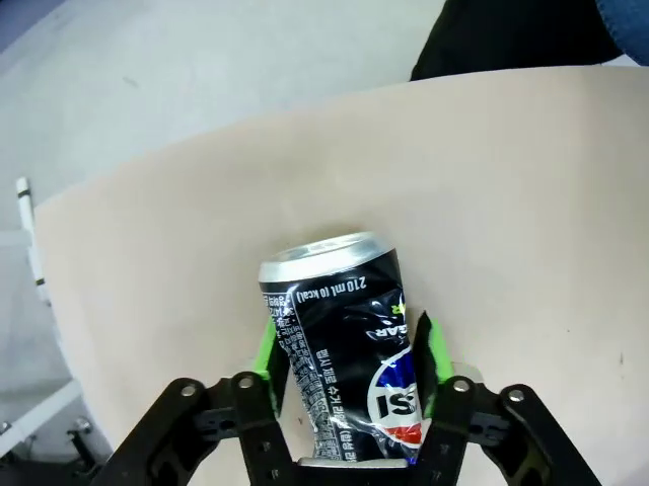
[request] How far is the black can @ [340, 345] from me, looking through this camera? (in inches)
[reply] I'd say 4.5 inches.
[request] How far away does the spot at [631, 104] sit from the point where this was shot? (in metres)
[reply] Around 0.141 metres.
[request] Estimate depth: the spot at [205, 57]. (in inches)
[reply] Roughly 33.1 inches from the viewpoint.
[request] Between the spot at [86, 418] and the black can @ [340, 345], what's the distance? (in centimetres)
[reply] 137.5 centimetres or so.
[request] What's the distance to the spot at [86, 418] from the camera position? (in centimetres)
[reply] I'd estimate 102.2 centimetres.
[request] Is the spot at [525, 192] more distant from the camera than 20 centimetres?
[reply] no
